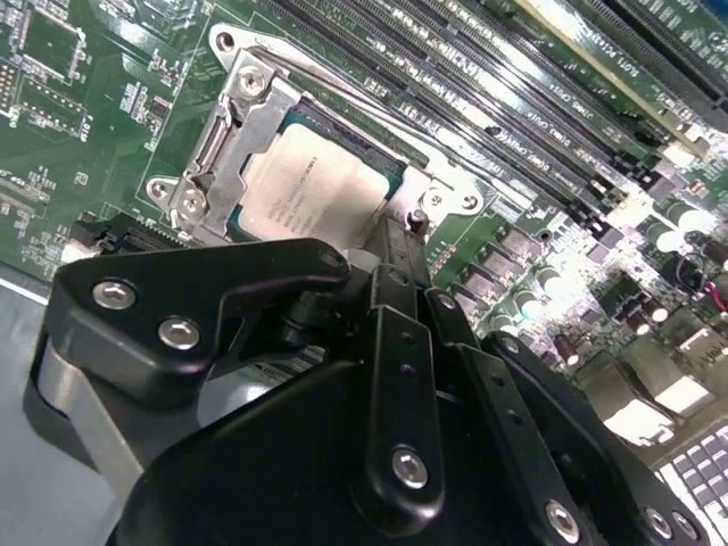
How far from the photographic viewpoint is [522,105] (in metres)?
0.143

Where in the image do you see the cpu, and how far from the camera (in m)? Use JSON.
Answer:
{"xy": [309, 189], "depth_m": 0.151}

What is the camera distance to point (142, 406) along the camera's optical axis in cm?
7.0

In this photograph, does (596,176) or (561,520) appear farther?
(596,176)

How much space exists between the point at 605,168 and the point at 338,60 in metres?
0.094

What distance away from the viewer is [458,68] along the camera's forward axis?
0.453 feet

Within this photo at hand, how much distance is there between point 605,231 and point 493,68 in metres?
0.064

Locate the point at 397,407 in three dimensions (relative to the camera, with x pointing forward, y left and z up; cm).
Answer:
(7.4, -0.6, -2.3)

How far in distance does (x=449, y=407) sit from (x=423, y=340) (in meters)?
0.015

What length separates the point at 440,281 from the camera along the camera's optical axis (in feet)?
0.583

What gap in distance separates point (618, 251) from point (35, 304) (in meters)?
0.226

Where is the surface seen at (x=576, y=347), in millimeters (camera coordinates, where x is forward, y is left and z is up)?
(190, -91, -33)

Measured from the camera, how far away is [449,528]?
65 millimetres

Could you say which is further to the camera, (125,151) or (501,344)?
(125,151)

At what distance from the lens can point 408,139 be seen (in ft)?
0.490

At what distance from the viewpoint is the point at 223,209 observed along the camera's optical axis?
15.7 cm

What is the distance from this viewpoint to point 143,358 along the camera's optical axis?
66 mm

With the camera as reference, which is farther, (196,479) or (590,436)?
(590,436)
